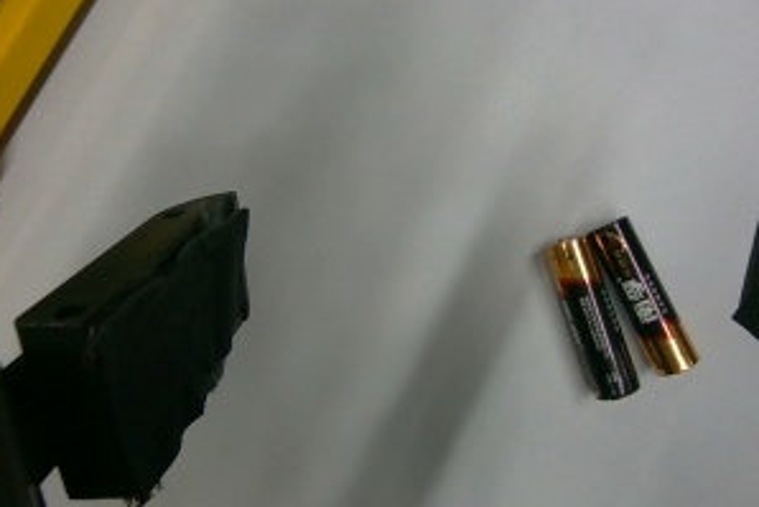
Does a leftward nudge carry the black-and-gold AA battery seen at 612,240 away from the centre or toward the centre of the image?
toward the centre
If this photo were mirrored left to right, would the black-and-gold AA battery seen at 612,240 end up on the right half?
no
